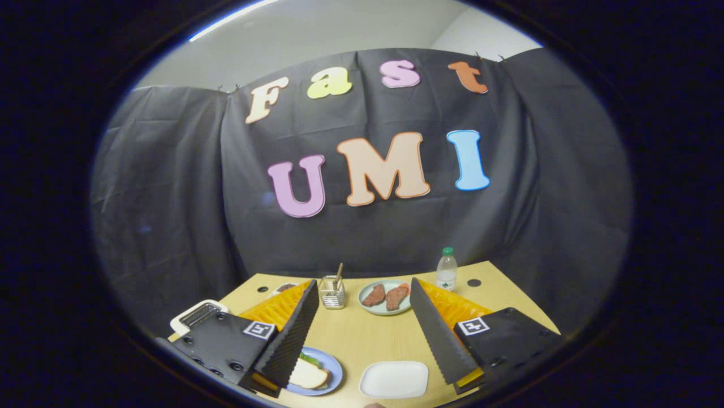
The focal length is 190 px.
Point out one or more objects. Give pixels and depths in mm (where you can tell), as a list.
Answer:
- pale green plate [383, 311]: 507 mm
- white toaster [198, 315]
- wooden table [367, 340]: 388 mm
- clear glass holder [332, 294]
- blue plate [335, 369]
- white rectangular tray [393, 378]

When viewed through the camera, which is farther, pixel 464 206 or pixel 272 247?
pixel 272 247

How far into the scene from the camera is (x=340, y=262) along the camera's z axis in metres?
0.82

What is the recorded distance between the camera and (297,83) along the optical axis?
0.69 m

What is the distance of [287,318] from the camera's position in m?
0.09

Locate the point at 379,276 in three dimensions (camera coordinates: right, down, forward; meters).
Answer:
(0.062, 0.352, 0.820)

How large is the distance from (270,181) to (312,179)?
22.6cm

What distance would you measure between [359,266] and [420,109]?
33.67 inches

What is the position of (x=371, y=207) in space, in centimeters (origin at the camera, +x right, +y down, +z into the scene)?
(1.9, -1.7, 76.3)

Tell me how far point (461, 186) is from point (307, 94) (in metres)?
0.87

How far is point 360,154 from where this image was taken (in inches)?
28.42

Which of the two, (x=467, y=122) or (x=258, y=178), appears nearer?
(x=467, y=122)

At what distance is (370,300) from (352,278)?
0.927ft

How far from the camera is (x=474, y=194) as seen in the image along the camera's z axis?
0.71 m

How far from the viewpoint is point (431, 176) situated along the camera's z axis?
0.72 metres

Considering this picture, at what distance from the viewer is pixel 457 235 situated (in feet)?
2.45

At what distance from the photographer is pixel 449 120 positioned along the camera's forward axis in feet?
2.19
